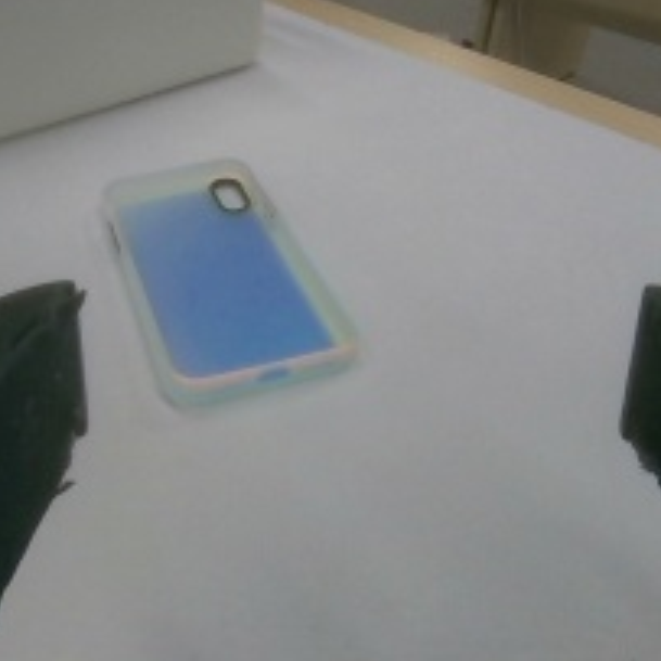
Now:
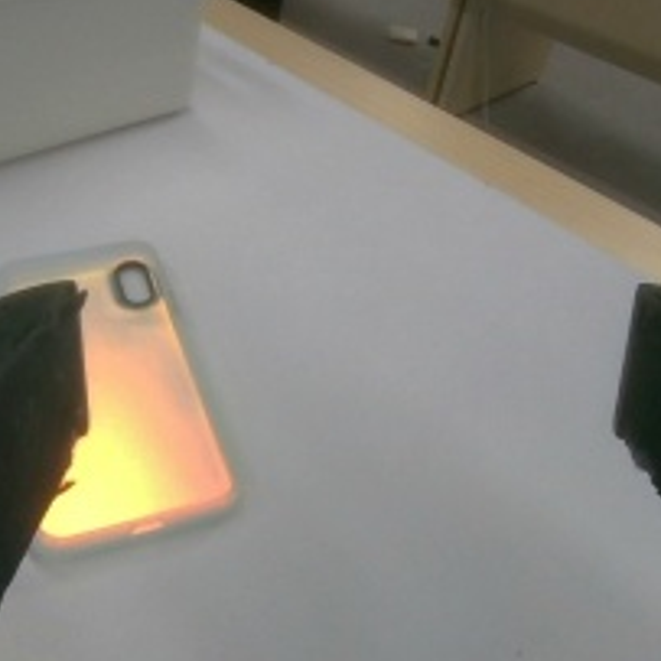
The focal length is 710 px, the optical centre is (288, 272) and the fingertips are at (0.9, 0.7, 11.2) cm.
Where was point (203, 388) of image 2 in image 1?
[305, 270]
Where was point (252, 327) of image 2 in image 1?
[344, 224]
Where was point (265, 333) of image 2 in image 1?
[357, 229]
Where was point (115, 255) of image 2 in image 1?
[210, 173]
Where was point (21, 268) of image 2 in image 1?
[125, 187]
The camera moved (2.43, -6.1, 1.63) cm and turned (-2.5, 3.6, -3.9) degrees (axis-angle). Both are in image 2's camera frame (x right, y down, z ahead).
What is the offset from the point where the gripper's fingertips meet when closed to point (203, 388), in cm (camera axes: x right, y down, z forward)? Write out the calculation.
In image 1: (305, 270)
Lens distortion: small
Corrected for the turn = (305, 270) rotated by (2.5, -3.6, 3.9) degrees = (262, 239)
Shift in y = 239 - 388 = -149 px
Pixels from centre = 239 - 272 = -33 px
Depth = (focal length * move down - pixels from centre * move ahead) / shift = (710 * (-6.1) - (-33) * 1.63) / (-149) = (-4331 - (-53.79)) / (-149) = -4277.21 / (-149) = 28.7 cm
Right of the camera = (x - centre x) * depth / focal length = (203 - 288) * 28.7 / 710 = -3.4 cm
Down from the camera = (y - centre y) * depth / focal length = (388 - 272) * 28.7 / 710 = 4.7 cm
From the fingertips = (right, down, depth) - fingertips = (-3.4, 4.7, 28.7) - (0.9, 0.7, 11.2) = (-4.3, 4.0, 17.5) cm
Would closing now pinch that exact spot? no
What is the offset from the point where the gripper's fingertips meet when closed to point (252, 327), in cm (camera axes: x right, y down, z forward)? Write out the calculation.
In image 1: (344, 224)
Lens distortion: small
Corrected for the turn = (344, 224) rotated by (2.5, -3.6, 3.9) degrees = (304, 195)
Shift in y = 195 - 327 = -132 px
Pixels from centre = 195 - 272 = -77 px
Depth = (focal length * move down - pixels from centre * move ahead) / shift = (710 * (-6.1) - (-77) * 1.63) / (-132) = (-4331 - (-125.51)) / (-132) = -4205.49 / (-132) = 31.9 cm
Right of the camera = (x - centre x) * depth / focal length = (252 - 288) * 31.9 / 710 = -1.6 cm
Down from the camera = (y - centre y) * depth / focal length = (327 - 272) * 31.9 / 710 = 2.5 cm
From the fingertips = (right, down, depth) - fingertips = (-1.6, 2.5, 31.9) - (0.9, 0.7, 11.2) = (-2.5, 1.8, 20.7) cm
Would closing now pinch that exact spot? no
